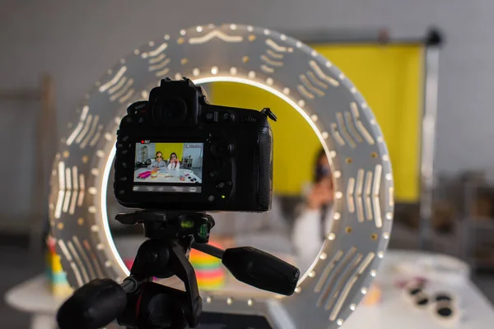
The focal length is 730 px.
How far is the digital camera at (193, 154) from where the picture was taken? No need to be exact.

28 in

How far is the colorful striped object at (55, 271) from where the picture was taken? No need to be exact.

47 in

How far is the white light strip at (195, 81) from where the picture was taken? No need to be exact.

33 in

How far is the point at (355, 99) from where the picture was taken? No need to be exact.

32 in

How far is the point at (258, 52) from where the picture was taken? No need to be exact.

32 in

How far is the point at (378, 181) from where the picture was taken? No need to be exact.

31 in

